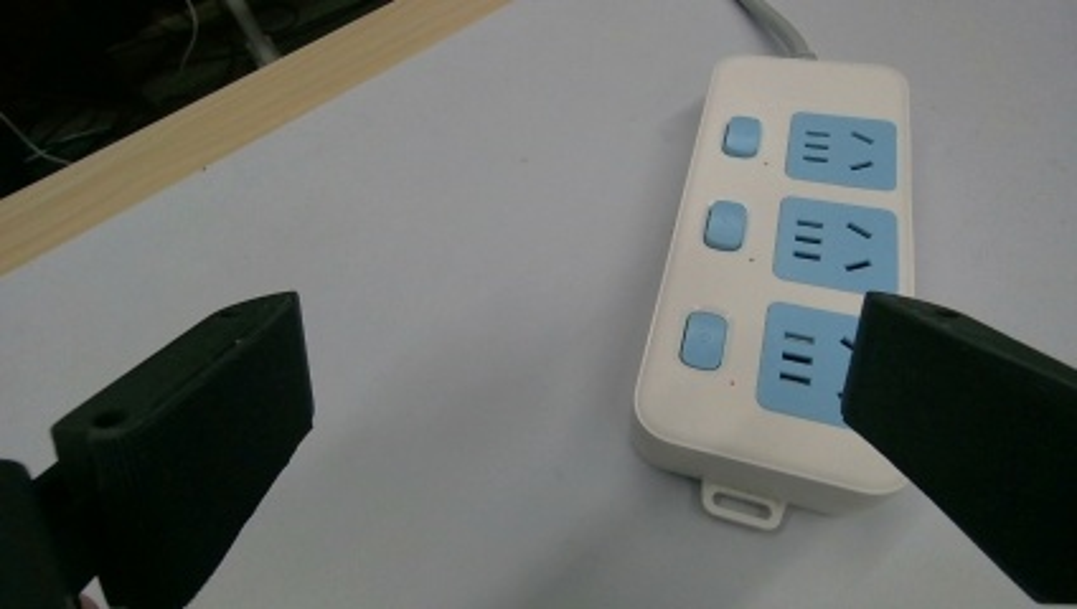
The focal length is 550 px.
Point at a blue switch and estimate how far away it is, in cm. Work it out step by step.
Pixel: (704, 326)
Opposite edges: (684, 341), (725, 341)
Size in pixels = 725 - 684 = 41 px
Real size ≈ 1.2 cm
Distance = focal length × real size / size in pixels = 550 × 1.2 / 41 = 16.1 cm
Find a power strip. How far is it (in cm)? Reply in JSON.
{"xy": [793, 219], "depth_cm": 17.7}
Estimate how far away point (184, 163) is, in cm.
30.4
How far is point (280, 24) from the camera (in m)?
1.549
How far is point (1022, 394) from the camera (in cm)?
6.6
